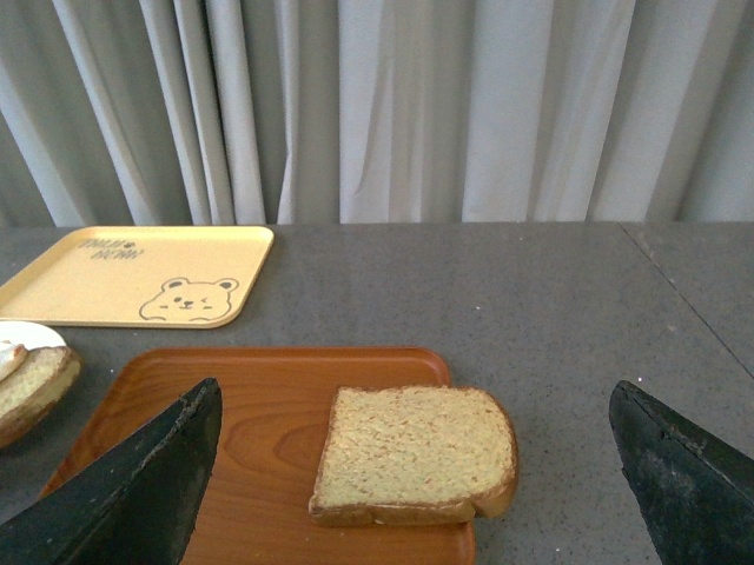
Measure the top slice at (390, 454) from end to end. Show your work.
Physical size ≈ 14.1 cm
Edge pixels: (322, 456), (516, 453)
Size in pixels = sqrt((516 - 322)^2 + (456 - 453)^2) = 194 px
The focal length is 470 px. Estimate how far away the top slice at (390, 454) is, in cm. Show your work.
Distance = focal length * physical size / size in pixels = 470 * 14.1 / 194 = 34.2 cm
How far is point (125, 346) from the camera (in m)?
0.483
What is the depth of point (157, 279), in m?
0.589
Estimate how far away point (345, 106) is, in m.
0.604
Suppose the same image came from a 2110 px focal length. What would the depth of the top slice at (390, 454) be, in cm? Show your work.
Distance = focal length * physical size / size in pixels = 2110 * 14.1 / 194 = 153.4 cm
